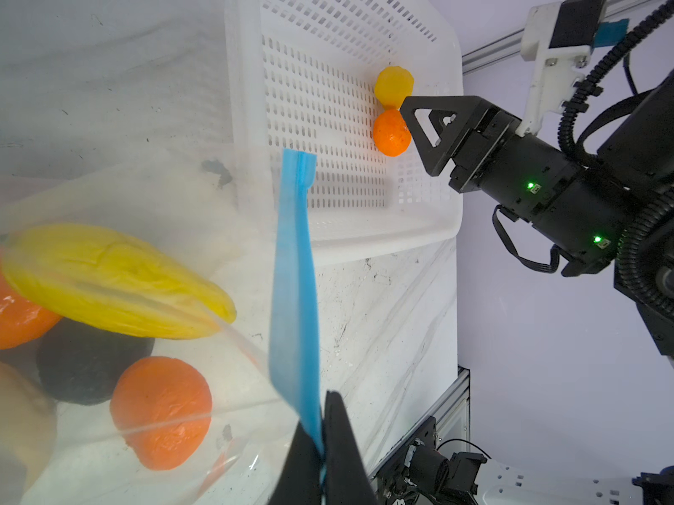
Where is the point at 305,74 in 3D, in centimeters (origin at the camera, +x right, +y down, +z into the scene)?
(-3.9, -20.1, 33.9)

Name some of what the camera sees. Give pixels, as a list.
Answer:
- clear plastic bag (172, 201)

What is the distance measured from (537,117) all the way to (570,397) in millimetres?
668

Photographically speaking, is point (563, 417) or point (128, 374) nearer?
point (128, 374)

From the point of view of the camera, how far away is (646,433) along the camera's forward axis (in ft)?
1.891

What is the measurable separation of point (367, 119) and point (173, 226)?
310 mm

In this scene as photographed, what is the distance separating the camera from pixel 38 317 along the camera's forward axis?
137 mm

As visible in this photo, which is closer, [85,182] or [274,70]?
[85,182]

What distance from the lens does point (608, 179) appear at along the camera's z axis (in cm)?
21.8

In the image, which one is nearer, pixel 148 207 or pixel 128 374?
pixel 128 374

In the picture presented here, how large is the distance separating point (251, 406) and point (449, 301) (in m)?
0.519

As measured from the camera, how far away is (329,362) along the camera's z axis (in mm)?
390

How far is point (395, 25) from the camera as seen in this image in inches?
13.94

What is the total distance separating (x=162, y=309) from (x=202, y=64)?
21.2cm

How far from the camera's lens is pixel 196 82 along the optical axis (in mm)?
249

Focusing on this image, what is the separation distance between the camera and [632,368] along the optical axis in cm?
57.4

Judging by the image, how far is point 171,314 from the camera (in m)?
0.173

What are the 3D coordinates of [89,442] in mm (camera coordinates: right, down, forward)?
(-185, 132, 204)
